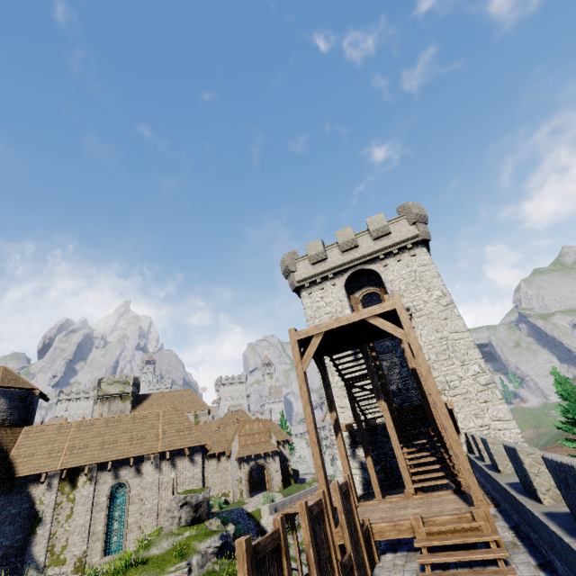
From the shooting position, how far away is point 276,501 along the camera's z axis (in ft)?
100

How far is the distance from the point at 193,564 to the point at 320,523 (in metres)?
15.0

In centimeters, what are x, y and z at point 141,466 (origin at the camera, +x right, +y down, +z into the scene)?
(-1047, 1279, 2062)

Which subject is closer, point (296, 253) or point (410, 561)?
point (410, 561)

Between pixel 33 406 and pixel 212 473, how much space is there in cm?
2518

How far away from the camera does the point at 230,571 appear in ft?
52.4

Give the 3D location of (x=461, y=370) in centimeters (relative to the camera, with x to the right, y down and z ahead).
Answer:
(1005, 478, 1670)

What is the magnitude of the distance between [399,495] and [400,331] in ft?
30.1

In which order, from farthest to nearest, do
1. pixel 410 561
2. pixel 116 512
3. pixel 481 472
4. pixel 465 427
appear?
1. pixel 116 512
2. pixel 465 427
3. pixel 481 472
4. pixel 410 561

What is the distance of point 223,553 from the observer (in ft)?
58.0

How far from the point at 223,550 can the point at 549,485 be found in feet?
64.8

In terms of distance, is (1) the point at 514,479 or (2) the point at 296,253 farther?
(2) the point at 296,253

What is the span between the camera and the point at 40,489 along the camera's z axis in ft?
59.7

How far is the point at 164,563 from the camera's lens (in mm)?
14375

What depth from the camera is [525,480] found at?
20.0ft

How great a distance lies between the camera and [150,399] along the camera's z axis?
61438mm

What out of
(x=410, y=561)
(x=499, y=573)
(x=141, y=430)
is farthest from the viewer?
(x=141, y=430)

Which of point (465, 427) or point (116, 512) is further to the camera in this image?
point (116, 512)

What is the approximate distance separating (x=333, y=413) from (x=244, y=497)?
33588 mm

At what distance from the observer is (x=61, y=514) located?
18078 mm

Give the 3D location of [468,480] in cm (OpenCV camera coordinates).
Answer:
(450, 479, 718)

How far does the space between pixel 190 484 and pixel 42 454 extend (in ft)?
32.9

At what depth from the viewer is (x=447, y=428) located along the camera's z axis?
7.74 meters
